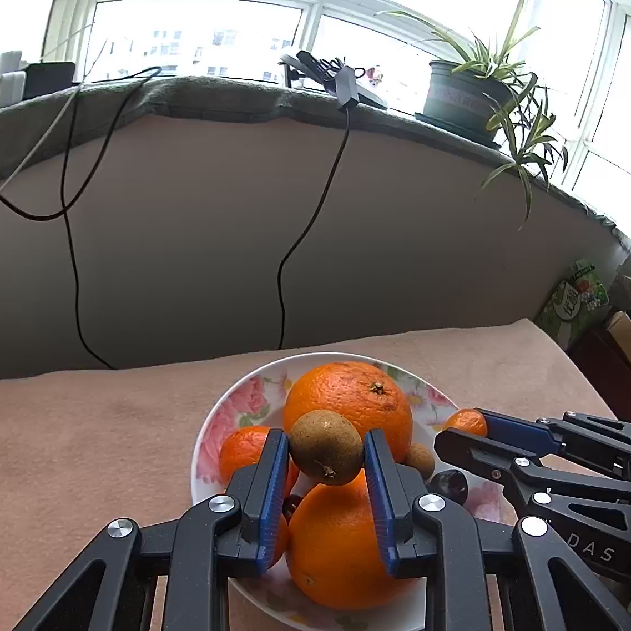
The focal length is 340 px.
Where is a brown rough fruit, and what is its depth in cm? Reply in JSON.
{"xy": [325, 444], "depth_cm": 11.3}
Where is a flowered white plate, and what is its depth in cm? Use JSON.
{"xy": [254, 402], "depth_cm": 20.0}
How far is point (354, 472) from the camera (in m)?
0.114
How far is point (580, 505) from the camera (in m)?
0.088
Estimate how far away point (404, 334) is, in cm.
32.3
